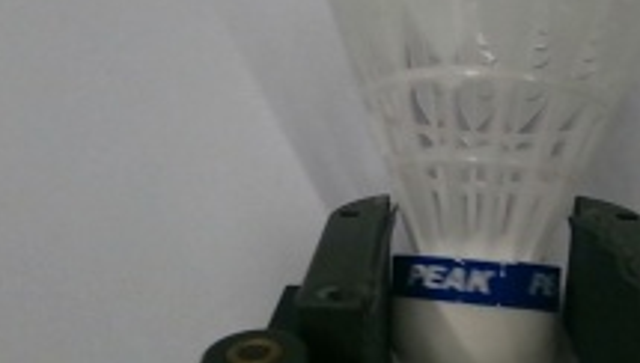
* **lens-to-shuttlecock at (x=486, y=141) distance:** 7 centimeters
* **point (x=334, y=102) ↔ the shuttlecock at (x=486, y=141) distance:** 6 centimeters
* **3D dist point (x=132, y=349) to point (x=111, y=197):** 3 centimeters
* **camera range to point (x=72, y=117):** 14 centimeters
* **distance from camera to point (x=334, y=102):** 13 centimeters
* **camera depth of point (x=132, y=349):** 12 centimeters
